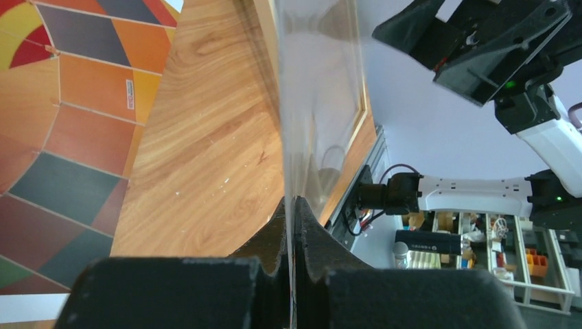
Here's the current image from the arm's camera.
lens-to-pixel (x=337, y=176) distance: 0.628 m
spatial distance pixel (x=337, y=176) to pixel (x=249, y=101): 0.295 m
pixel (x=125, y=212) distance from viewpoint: 0.254 m
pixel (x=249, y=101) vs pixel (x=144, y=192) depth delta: 0.127 m
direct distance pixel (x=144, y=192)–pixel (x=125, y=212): 0.024 m
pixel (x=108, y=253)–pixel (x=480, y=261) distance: 4.931 m
